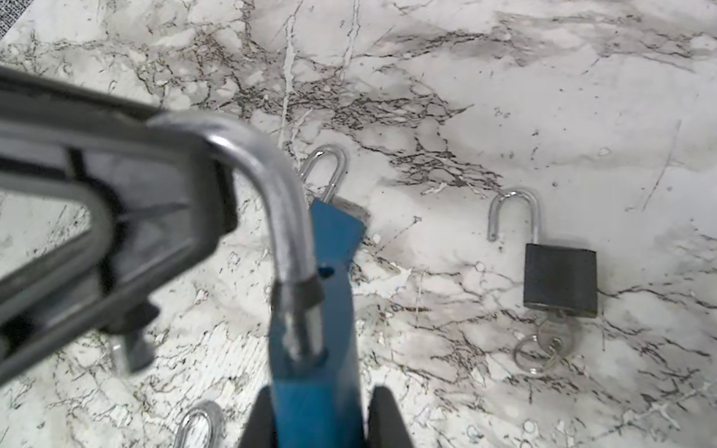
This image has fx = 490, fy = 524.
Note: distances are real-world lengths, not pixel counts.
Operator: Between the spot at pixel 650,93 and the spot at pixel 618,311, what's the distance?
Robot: 117 millimeters.
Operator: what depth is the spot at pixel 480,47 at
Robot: 314 millimeters.
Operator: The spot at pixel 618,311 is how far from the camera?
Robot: 244 millimeters.
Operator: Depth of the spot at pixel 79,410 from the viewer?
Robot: 310 millimeters.
